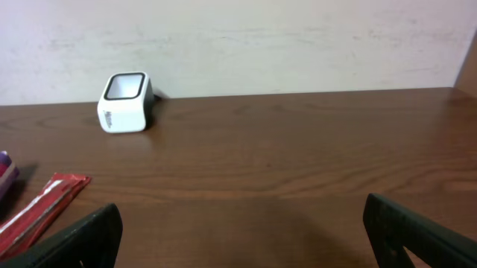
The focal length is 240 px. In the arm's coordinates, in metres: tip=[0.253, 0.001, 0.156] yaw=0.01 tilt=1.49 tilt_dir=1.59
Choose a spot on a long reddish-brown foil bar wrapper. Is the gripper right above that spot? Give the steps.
Long reddish-brown foil bar wrapper: pixel (22, 229)
Spot straight below the gripper: below the image
Error right in the image ≈ -0.244 m
Error up in the image ≈ 0.110 m
Image right, in the arm's axes = (cos(yaw), sin(yaw)) = (cos(0.01), sin(0.01)) = (1.000, 0.010)
Image up, in the arm's axes = (-sin(yaw), cos(yaw)) = (-0.010, 1.000)
Move = error right × image right + error up × image up = -0.244 × (1.000, 0.010) + 0.110 × (-0.010, 1.000) = (-0.245, 0.108) m
New position = tip + move = (0.253, 0.001) + (-0.245, 0.108) = (0.008, 0.109) m
Distance to move = √((-0.245)² + 0.108²) = 0.268 m
Lined up (within 0.02 m)? 0.268 ≥ 0.02, so no
